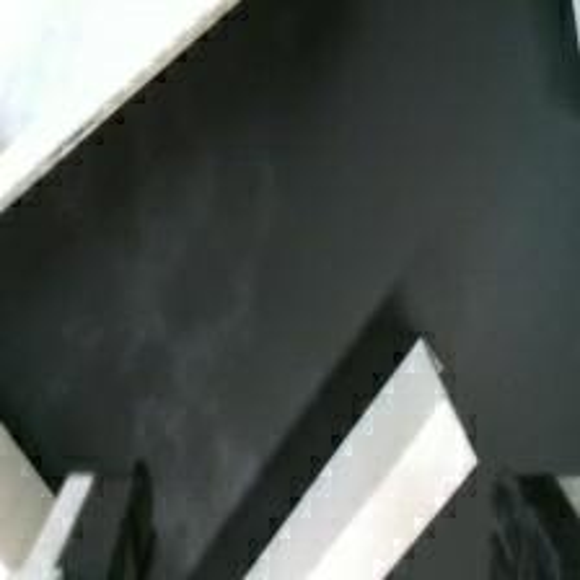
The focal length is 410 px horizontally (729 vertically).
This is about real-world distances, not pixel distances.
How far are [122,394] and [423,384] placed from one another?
124 mm

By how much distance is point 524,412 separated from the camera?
0.595 ft

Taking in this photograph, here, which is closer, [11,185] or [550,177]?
[11,185]

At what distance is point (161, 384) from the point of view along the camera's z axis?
174mm

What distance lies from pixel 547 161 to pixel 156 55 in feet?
0.484

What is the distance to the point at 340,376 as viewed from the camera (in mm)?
176

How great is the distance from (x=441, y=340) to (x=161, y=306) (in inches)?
4.60

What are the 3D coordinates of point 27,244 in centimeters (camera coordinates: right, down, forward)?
(-10.4, -0.9, 16.0)

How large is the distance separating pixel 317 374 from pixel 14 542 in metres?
0.122

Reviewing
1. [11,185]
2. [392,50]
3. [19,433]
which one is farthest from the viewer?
[19,433]

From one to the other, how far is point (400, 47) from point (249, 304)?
0.266 ft

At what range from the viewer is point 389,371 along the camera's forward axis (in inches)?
6.91

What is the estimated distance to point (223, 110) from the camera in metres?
0.154

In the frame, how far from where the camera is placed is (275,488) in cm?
18.4

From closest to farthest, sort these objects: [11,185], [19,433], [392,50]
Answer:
[11,185], [392,50], [19,433]

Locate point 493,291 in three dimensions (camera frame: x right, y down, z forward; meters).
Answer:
(0.083, 0.001, 0.171)

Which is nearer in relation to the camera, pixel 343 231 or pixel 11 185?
pixel 11 185

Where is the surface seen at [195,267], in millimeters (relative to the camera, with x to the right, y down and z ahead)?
(-40, -4, 165)

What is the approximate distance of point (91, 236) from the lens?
0.161 m

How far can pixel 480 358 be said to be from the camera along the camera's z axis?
176mm

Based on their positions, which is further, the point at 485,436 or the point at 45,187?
the point at 485,436

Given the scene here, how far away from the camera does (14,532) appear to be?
15.5cm
